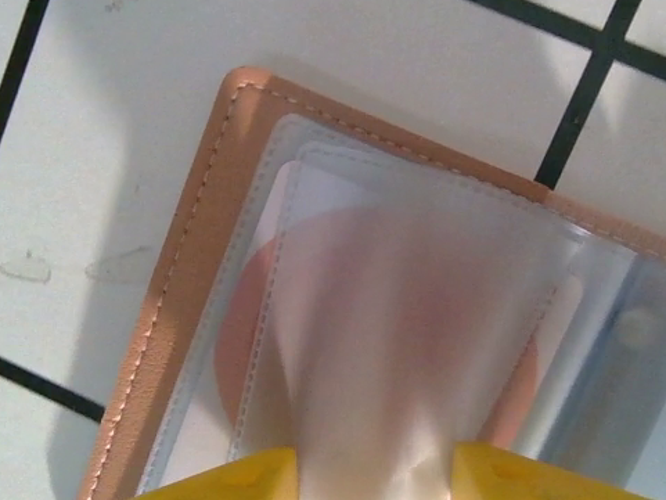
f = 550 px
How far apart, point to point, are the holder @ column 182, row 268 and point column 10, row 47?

5.4cm.

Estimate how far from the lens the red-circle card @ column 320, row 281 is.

10.0cm.

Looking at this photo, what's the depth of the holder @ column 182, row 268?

10.4cm.

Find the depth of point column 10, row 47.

10.8cm.

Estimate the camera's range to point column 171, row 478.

10.7cm.

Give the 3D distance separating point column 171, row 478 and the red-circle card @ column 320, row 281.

4.9cm.

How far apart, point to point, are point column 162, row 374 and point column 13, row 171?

4.9cm.

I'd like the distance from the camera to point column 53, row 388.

11.0cm.

